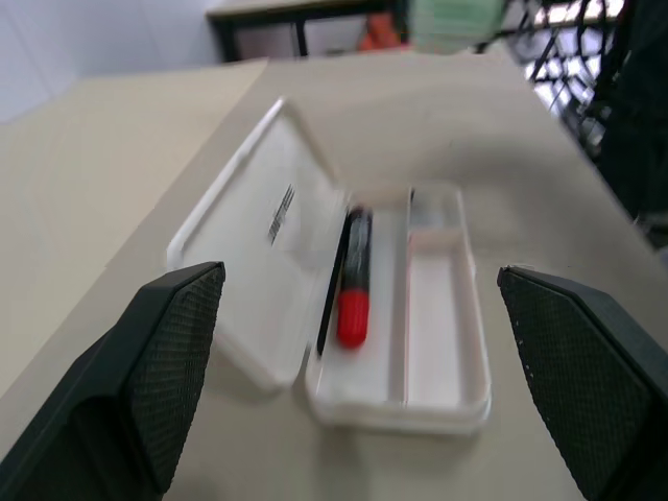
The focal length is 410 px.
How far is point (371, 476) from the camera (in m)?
0.167
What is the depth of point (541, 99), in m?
0.459
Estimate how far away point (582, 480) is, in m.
0.069
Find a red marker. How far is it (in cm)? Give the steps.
Location: (353, 296)
Endpoints: (341, 277), (368, 278)
Size in the image = √((368 − 341)² + (278 − 277)²) = 27 px
Physical size ≈ 1.6 cm
Distance = focal length × physical size ÷ size in the image = 410 × 1.6 ÷ 27 = 24.3 cm
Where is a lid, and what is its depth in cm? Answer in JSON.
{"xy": [269, 216], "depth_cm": 23.1}
